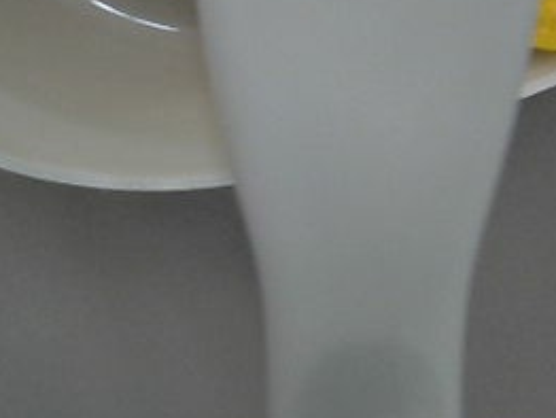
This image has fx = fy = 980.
Can you tell how far the spot at pixel x=141, y=1 is from the camera? Give it in mm. Answer: 232 millimetres
i need the depth for the spot at pixel x=504, y=96
Give it in mm. Answer: 135 millimetres
I need to know which of the spot at pixel x=470, y=185 and the spot at pixel x=54, y=255 is farther from the camera. Answer: the spot at pixel x=54, y=255
Is the spot at pixel x=270, y=77 farther from the camera than the spot at pixel x=126, y=272, or is it the other way around? Answer: the spot at pixel x=126, y=272
What depth would a depth sensor at the camera report for the spot at pixel x=139, y=298? Give it in mm. Answer: 286 millimetres
distance the spot at pixel x=270, y=77 and the spot at pixel x=504, y=96
Give it in mm. Answer: 33 millimetres
Length of the straight line joining the spot at pixel x=141, y=1 and the spot at pixel x=126, y=272? Give it in mm. Answer: 85 millimetres
